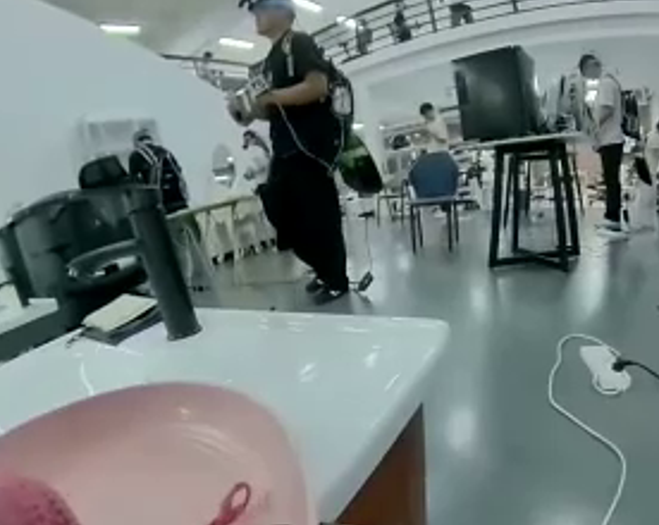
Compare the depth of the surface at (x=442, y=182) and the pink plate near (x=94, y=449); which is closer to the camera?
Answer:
pink plate near (x=94, y=449)
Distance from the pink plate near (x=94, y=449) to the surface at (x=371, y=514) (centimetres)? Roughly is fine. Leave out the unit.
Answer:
20
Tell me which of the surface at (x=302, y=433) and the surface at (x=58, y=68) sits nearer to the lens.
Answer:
surface at (x=302, y=433)
